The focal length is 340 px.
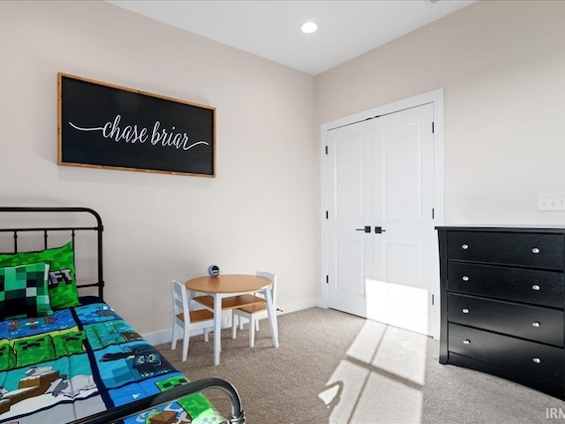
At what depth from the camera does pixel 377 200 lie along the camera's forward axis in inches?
139

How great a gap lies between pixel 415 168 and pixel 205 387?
9.51 ft

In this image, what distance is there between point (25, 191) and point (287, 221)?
8.00ft

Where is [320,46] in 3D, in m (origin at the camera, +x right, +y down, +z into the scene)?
(0.37, -1.66, 3.46)

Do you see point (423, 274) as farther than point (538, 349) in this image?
Yes

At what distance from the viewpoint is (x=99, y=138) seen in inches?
102

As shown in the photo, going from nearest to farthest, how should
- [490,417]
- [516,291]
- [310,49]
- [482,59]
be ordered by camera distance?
[490,417] → [516,291] → [482,59] → [310,49]

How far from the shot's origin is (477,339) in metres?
2.36

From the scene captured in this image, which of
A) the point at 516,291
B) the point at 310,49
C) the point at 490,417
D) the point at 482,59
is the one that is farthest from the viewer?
the point at 310,49

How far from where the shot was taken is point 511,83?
2629 millimetres

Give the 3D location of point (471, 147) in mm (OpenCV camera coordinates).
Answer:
(1526, -523, 2851)

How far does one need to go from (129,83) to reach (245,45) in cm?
124

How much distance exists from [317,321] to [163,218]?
1.86 meters

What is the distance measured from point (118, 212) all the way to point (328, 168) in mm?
2336

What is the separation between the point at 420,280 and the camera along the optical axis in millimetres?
3197

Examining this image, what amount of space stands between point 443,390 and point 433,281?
1.13 m

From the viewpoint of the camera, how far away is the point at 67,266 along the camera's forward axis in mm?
2157

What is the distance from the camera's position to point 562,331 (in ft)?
6.64

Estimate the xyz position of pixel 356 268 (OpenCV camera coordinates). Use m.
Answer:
(0.80, 0.61, 3.75)

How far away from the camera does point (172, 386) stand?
1.09m

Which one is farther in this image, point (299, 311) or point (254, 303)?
point (299, 311)

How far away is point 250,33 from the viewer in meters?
3.18

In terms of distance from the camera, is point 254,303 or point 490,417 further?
point 254,303
